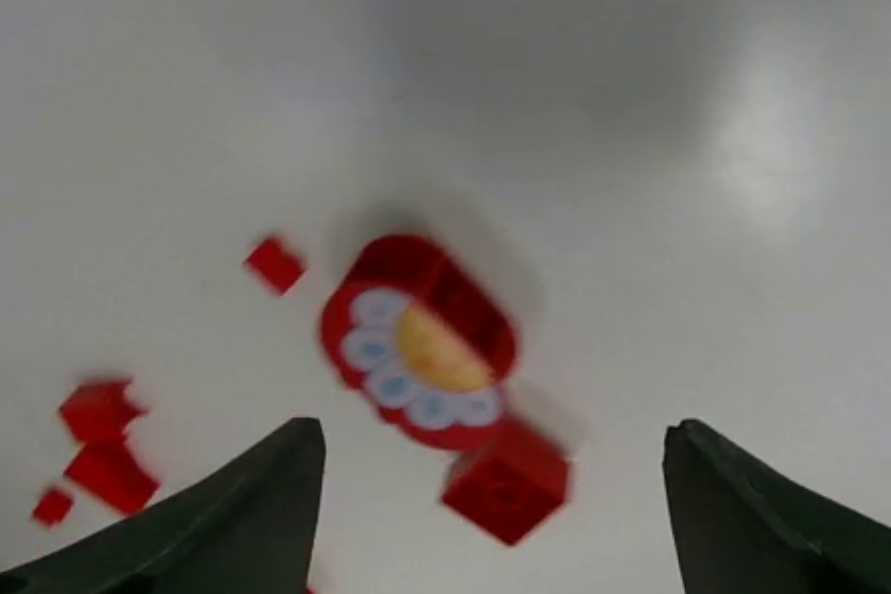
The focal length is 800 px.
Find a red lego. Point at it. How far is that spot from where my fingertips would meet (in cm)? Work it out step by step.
Where the fingertips would meet: at (491, 438), depth ≈ 14.9 cm
Red lego: at (507, 485), depth ≈ 26.1 cm
Ahead = object depth - fingertip depth = 26.1 - 14.9 = 11.2 cm
Right of the fingertips ≈ 0.3 cm
Down from the fingertips ≈ 3.2 cm
Total distance = √(ahead² + right² + down²) = √(11.2² + 0.3² + 3.2²) = 11.7 cm
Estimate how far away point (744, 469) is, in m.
0.116
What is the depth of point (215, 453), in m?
0.300
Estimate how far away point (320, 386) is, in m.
0.277
